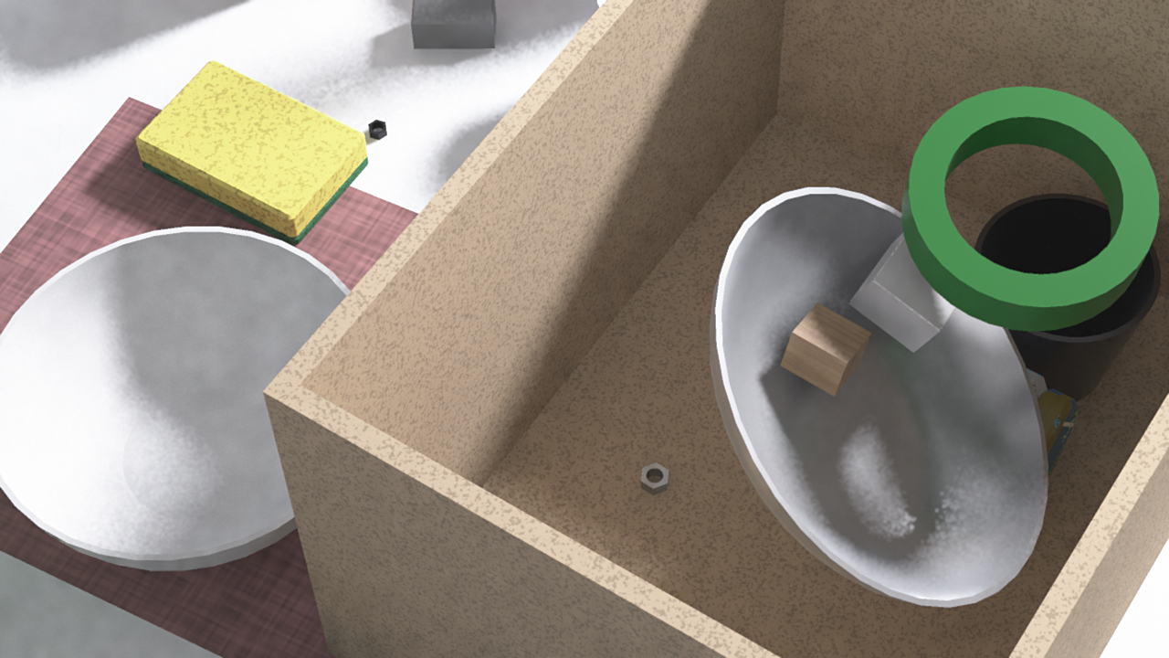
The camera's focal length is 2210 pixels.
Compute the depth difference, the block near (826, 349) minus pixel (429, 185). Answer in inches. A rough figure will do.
-10 in
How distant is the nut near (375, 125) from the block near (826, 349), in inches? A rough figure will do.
14 in
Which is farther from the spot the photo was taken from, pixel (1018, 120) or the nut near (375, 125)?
the nut near (375, 125)
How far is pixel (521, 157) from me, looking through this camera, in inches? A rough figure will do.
37 in
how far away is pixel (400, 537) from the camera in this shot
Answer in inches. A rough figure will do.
34 in
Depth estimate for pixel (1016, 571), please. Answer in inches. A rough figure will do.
37 in
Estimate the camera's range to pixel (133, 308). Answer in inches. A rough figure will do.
43 in
